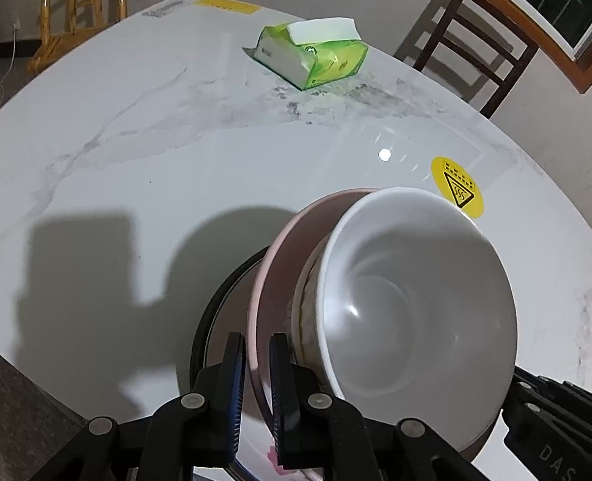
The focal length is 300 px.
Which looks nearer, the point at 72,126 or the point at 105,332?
the point at 105,332

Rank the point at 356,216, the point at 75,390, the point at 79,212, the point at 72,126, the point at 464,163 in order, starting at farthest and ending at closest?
the point at 464,163, the point at 72,126, the point at 79,212, the point at 75,390, the point at 356,216

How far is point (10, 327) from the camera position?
0.468 ft

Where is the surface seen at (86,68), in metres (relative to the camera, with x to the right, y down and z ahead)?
(-0.273, -0.245, 0.290)

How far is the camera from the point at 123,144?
24.5 centimetres

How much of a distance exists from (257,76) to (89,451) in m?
0.401

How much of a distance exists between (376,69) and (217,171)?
0.379m

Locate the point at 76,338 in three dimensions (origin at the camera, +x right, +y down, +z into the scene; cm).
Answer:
(-14.9, 6.6, 16.0)

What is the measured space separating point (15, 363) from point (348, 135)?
0.390m

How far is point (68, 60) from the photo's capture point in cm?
29.2

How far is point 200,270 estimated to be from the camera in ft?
0.691

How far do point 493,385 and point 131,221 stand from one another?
10.30 inches

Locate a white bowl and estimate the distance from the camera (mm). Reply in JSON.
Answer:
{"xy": [415, 304], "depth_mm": 165}

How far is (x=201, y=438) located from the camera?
2.45 inches

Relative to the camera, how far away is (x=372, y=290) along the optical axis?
16.4 cm

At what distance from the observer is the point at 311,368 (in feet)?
0.302

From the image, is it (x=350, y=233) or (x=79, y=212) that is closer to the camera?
(x=350, y=233)

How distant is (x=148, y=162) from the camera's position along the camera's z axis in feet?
0.794
